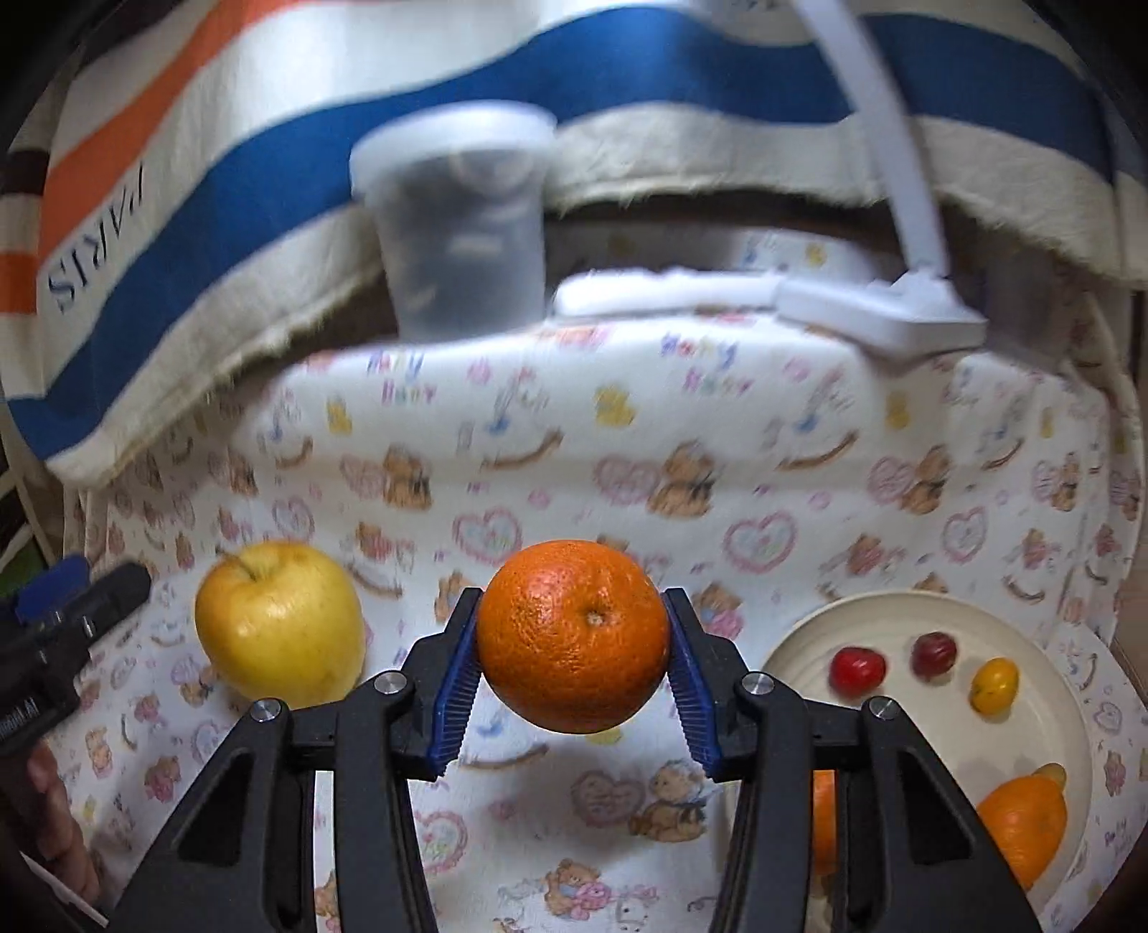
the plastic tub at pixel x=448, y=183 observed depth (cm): 15.0
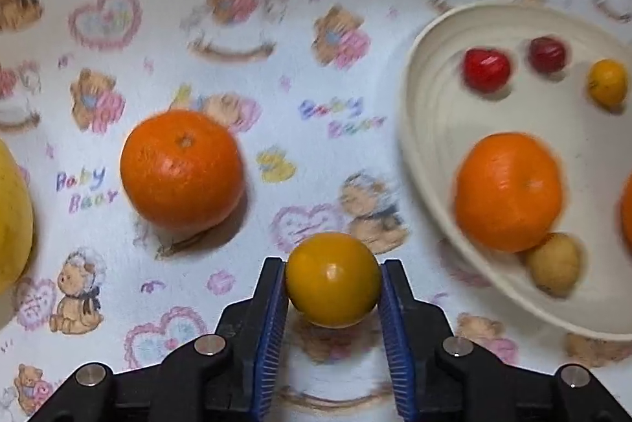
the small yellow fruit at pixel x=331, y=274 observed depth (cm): 10.5
